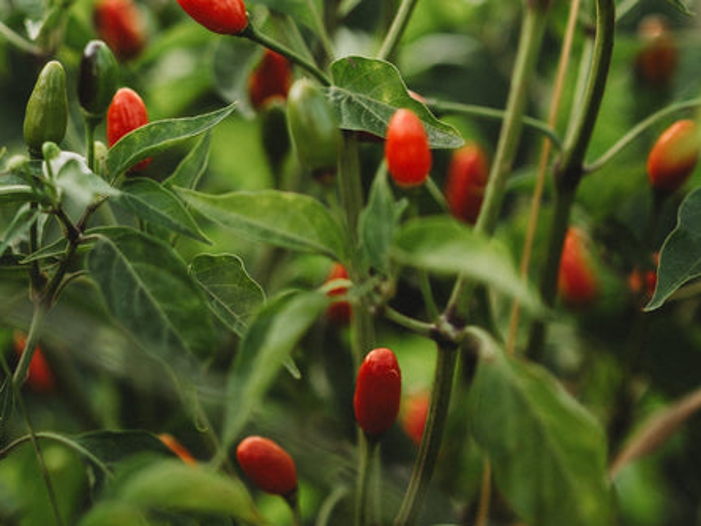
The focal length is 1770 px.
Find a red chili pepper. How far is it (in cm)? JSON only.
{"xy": [378, 392], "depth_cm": 39.2}
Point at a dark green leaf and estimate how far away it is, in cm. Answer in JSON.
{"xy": [547, 455], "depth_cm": 32.3}
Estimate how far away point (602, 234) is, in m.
0.51
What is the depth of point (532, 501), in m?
0.32
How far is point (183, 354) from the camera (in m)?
0.36
